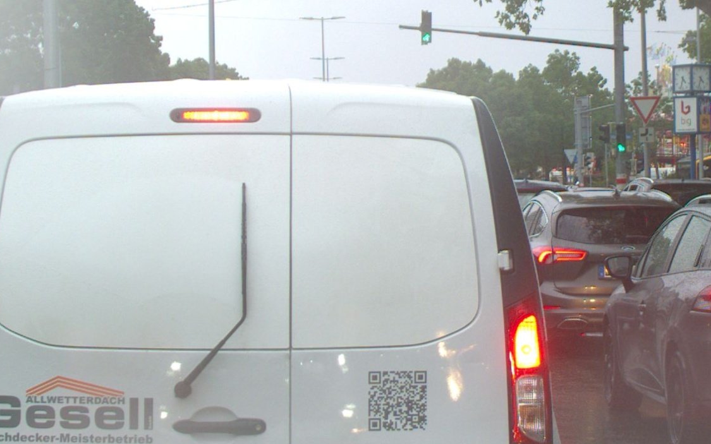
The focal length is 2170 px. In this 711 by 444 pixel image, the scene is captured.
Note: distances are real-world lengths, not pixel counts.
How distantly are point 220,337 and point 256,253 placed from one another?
0.23 m

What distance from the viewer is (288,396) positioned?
547cm

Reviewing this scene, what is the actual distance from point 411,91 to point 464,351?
67cm

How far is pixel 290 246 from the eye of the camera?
18.0ft

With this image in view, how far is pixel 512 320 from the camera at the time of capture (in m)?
5.55

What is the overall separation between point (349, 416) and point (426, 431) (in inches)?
7.8

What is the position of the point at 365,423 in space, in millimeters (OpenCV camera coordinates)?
(26, 508, 5487)

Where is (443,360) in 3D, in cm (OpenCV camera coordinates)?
(23, 35, 553)

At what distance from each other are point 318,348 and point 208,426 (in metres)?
0.34

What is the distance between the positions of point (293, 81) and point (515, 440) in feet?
3.52

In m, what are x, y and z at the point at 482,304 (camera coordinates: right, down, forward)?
(0.32, 0.21, 5.51)

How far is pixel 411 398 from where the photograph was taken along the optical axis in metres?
5.49

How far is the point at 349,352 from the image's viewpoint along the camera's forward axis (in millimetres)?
5477

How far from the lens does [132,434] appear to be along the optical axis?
5504 mm

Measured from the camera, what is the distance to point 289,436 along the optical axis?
5.47m

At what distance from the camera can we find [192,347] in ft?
18.0

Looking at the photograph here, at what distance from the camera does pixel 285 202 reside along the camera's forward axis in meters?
5.50

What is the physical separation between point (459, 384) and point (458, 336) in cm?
12
